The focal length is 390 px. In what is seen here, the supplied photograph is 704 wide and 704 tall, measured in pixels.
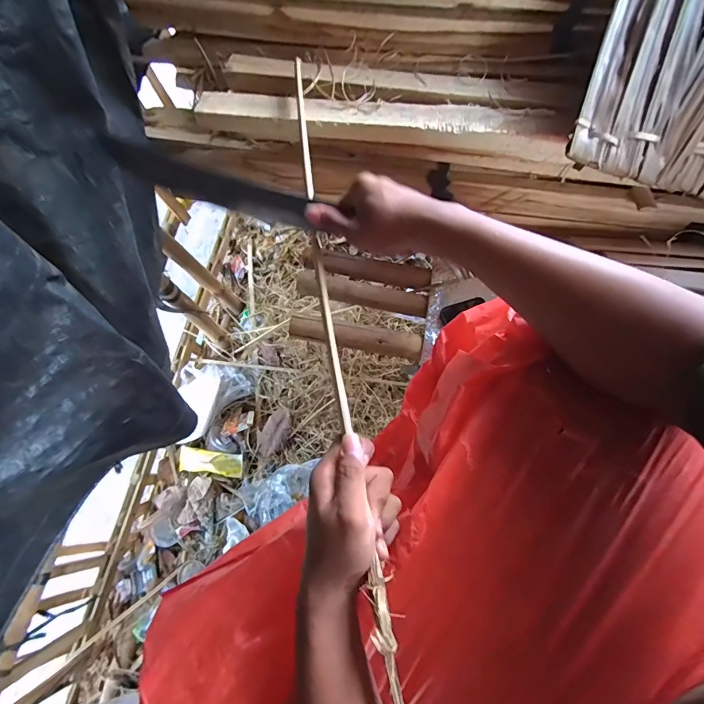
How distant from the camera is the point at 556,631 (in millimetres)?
331

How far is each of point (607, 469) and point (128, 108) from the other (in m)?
0.766

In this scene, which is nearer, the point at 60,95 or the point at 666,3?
the point at 60,95

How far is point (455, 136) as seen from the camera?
0.559 meters

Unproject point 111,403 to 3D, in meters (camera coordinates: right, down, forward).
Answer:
(-0.309, 0.066, 0.503)

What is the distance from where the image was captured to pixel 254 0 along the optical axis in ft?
1.927

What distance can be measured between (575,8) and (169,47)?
0.627 metres

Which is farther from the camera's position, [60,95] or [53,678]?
[53,678]

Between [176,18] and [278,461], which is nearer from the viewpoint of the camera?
[176,18]

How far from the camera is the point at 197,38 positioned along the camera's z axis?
636 mm

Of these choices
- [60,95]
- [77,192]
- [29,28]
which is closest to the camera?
[29,28]

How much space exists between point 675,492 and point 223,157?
0.726m

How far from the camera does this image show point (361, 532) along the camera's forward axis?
0.296 metres

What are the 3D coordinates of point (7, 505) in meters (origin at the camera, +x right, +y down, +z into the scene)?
(-0.408, 0.182, 0.464)

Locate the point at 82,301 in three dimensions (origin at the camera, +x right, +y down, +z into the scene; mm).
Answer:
(-299, -56, 435)

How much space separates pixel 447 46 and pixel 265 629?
2.572ft

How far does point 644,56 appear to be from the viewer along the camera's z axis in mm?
471

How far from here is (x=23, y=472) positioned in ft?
1.494

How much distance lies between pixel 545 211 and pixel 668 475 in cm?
44.6

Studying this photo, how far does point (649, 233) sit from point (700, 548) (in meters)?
0.475

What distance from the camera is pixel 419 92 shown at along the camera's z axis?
1.915 feet

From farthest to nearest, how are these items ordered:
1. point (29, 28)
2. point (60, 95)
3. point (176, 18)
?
point (176, 18), point (60, 95), point (29, 28)

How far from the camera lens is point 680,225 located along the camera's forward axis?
602 millimetres
